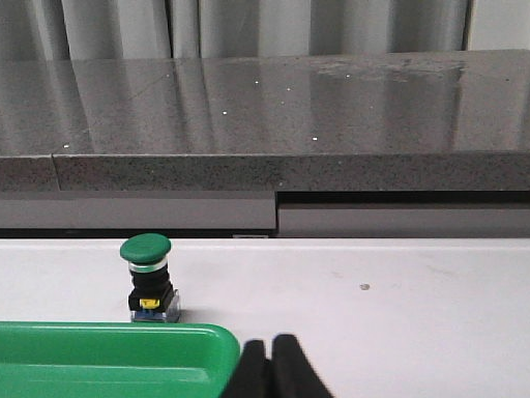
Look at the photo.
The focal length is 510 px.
To line up with the green button, the gripper must shift left.
Ignoring sideways offset, the green button is ahead of the fingertips along the tool axis by 26 centimeters.
